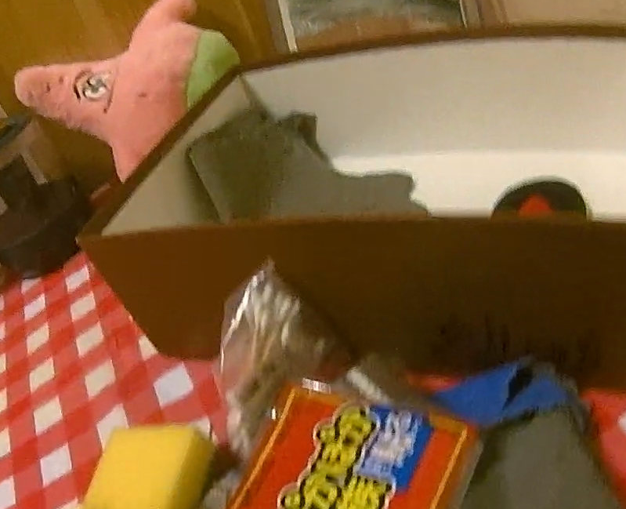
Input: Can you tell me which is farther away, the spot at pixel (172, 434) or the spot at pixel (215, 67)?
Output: the spot at pixel (215, 67)
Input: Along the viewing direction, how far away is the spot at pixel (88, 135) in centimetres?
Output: 63.9 centimetres
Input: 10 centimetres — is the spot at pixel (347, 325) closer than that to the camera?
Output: no
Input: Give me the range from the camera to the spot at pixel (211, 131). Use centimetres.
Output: 47.9 centimetres
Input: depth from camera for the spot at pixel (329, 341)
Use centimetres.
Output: 31.9 centimetres
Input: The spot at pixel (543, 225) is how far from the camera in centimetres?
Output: 22.8 centimetres
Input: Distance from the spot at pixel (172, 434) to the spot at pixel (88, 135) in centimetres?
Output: 45.0 centimetres
